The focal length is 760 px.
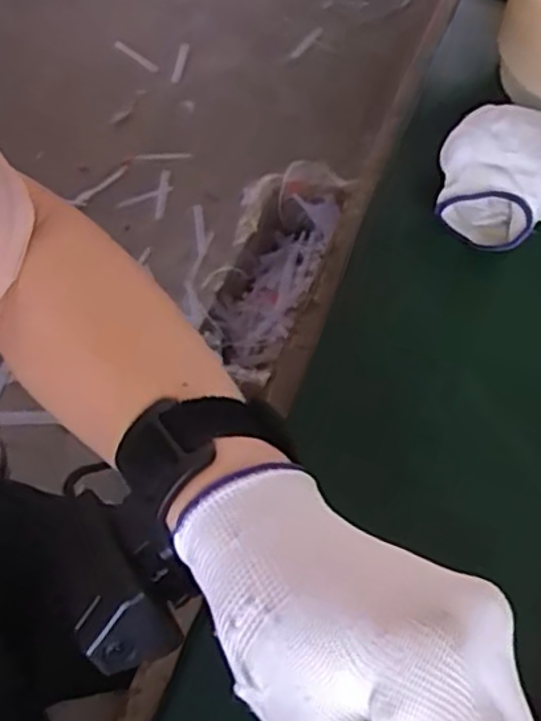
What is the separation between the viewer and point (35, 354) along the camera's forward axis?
1.049 feet

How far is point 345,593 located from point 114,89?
165.7 centimetres

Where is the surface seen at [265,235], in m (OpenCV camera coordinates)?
(-0.007, -0.201, 1.242)

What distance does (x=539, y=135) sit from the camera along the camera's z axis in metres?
0.486

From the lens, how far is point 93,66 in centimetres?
170.3

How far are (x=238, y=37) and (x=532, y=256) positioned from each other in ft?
4.773

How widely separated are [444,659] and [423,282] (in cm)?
36.5

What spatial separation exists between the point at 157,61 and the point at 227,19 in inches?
7.55

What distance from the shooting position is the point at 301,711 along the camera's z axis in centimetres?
19.0

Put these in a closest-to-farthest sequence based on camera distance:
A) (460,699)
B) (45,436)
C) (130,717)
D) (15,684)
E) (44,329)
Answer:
(460,699), (44,329), (130,717), (15,684), (45,436)

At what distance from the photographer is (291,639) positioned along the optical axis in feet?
0.636

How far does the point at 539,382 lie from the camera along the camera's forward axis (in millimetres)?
459

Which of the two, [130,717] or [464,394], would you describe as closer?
[130,717]

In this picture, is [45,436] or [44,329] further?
[45,436]

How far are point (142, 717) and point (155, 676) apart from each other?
19mm

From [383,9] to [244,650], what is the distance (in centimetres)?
196.9

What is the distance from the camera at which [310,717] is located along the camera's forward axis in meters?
0.189

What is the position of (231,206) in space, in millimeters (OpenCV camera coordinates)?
(-74, -291, 1462)

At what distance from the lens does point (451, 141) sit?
492 mm

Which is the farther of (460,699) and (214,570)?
(214,570)

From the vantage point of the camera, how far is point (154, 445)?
0.256m

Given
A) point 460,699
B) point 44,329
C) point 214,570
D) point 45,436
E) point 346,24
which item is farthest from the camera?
point 346,24

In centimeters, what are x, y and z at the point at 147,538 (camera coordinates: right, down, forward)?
(-4.3, 6.3, 26.5)
